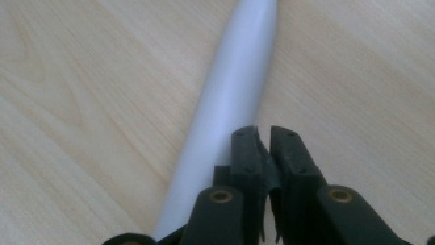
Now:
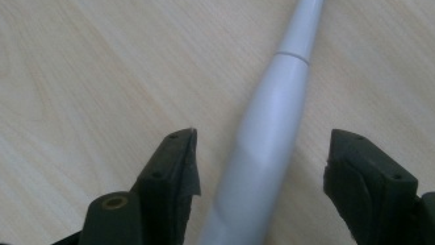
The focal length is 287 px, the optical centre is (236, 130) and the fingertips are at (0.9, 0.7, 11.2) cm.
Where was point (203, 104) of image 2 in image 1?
[183, 41]
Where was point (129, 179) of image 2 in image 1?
[112, 109]
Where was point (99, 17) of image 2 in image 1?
out of view
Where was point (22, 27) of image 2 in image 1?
out of view
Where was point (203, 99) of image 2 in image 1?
[183, 36]
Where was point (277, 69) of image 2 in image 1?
out of view
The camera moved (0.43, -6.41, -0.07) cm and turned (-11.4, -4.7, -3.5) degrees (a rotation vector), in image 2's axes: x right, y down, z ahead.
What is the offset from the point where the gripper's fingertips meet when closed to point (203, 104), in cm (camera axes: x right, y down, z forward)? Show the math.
In image 1: (183, 41)
Lens distortion: small
Without the rotation = (183, 41) rotated by (11.4, 4.7, 3.5) degrees = (211, -28)
Disparity in y = -28 - 104 = -132 px
Pixels from centre = -28 - 130 = -158 px
Depth = (focal length · move down - pixels from centre · move ahead) / disparity = (287 · (-6.41) - (-158) · (-0.07)) / (-132) = (-1839.67 - 11.06) / (-132) = -1850.73 / (-132) = 14.0 cm
Right of the camera = (x - centre x) · depth / focal length = (203 - 236) · 14.0 / 287 = -1.6 cm
Down from the camera = (y - centre y) · depth / focal length = (104 - 130) · 14.0 / 287 = -1.3 cm
From the fingertips = (right, down, depth) - fingertips = (-1.6, -1.3, 14.0) - (0.9, 0.7, 11.2) = (-2.5, -2.0, 2.8) cm
Is that point where the fingertips would close? no
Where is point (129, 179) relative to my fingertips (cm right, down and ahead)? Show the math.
In image 1: (112, 109)
Lens distortion: small
Without the rotation = (112, 109) rotated by (11.4, 4.7, 3.5) degrees = (138, 45)
Disparity in y = 45 - 179 = -134 px
Pixels from centre = 45 - 130 = -85 px
Depth = (focal length · move down - pixels from centre · move ahead) / disparity = (287 · (-6.41) - (-85) · (-0.07)) / (-134) = (-1839.67 - 5.95) / (-134) = -1845.62 / (-134) = 13.8 cm
Right of the camera = (x - centre x) · depth / focal length = (129 - 236) · 13.8 / 287 = -5.1 cm
Down from the camera = (y - centre y) · depth / focal length = (179 - 130) · 13.8 / 287 = 2.4 cm
From the fingertips = (right, down, depth) - fingertips = (-5.1, 2.4, 13.8) - (0.9, 0.7, 11.2) = (-6.0, 1.7, 2.6) cm
Is that point where the fingertips would close? no
